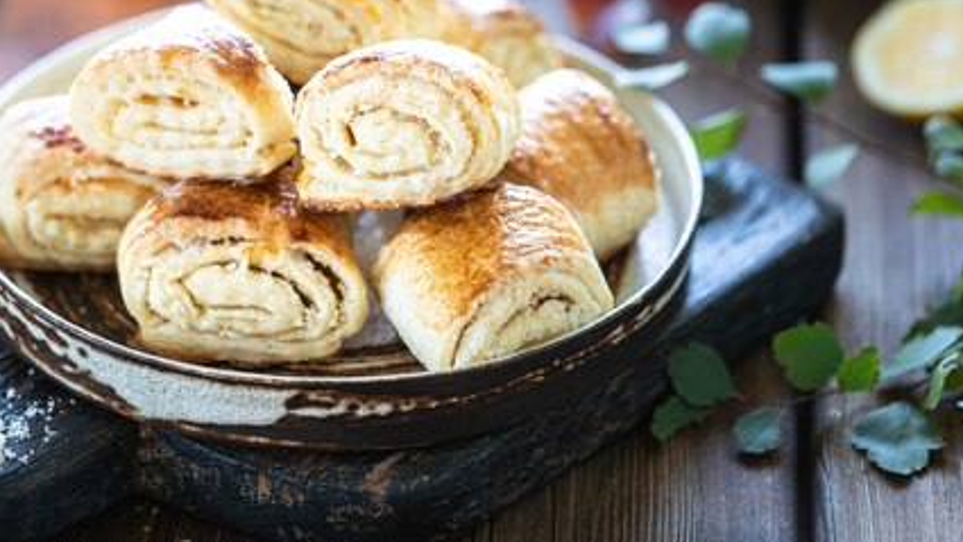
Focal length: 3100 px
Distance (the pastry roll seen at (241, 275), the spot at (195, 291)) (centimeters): 1.4
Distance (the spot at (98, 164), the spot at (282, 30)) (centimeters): 6.5
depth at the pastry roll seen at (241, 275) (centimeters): 82.5
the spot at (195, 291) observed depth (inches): 32.7
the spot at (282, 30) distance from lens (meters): 0.880
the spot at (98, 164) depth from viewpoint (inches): 34.2
